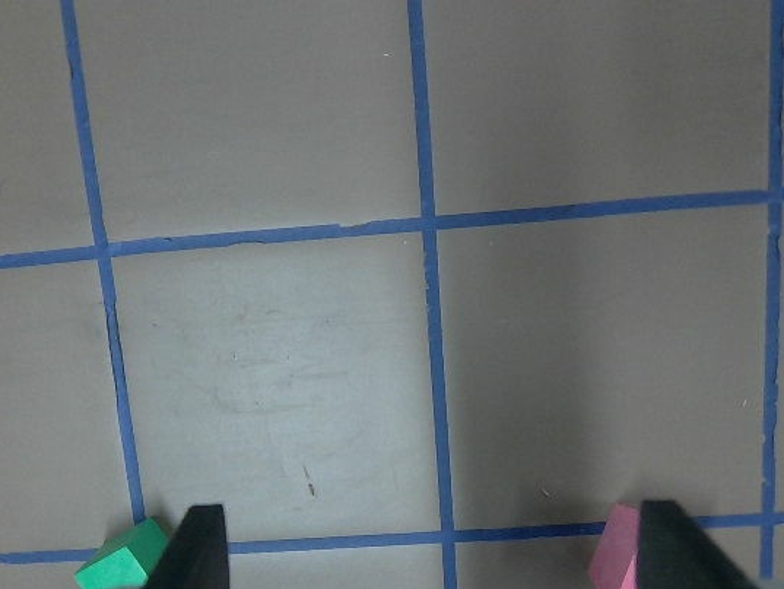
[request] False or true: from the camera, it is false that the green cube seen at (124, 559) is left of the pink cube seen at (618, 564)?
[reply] false
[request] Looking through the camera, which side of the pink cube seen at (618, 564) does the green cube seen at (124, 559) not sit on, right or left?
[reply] right
